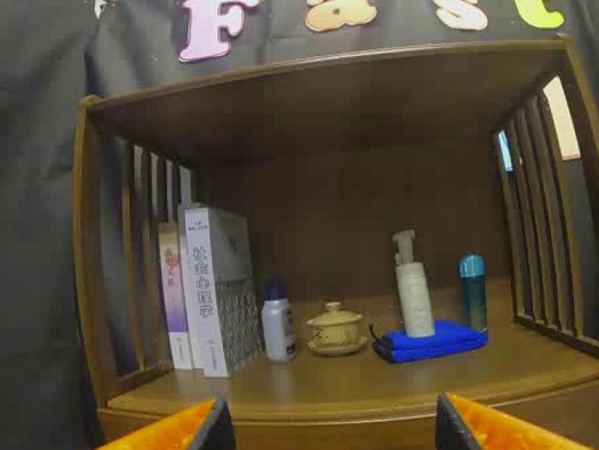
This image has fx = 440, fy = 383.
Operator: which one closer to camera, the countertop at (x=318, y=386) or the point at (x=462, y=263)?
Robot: The countertop at (x=318, y=386) sits closer.
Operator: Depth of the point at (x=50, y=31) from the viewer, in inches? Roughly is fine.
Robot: 44 inches, roughly.
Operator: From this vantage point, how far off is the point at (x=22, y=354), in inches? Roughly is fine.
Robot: About 31 inches.
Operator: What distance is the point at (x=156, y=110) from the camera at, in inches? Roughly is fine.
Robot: Its depth is about 18 inches.
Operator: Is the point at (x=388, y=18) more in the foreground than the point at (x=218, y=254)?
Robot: No
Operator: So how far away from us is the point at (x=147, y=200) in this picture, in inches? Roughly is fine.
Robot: The point at (x=147, y=200) sits about 23 inches away.
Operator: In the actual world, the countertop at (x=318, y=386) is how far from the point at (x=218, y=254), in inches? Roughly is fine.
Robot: Approximately 9 inches.
